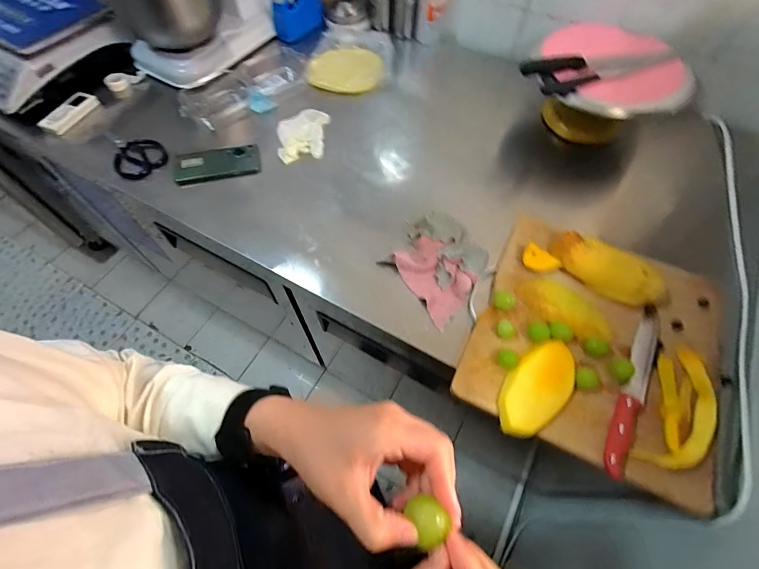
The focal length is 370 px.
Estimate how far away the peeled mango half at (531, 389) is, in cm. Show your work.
Edge pixels: (571, 352), (501, 429)
Real span parallel to the image plane ≈ 14.2 cm
Apparent span = sqrt((571 - 501)^2 + (429 - 352)^2) = 104 px
Depth = focal length * real span / apparent span = 370 * 14.2 / 104 = 50.5 cm
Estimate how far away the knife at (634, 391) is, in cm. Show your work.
Edge pixels: (656, 310), (609, 476)
Real span parallel to the image plane ≈ 23.9 cm
Apparent span = sqrt((656 - 609)^2 + (476 - 310)^2) = 173 px
Depth = focal length * real span / apparent span = 370 * 23.9 / 173 = 51.1 cm
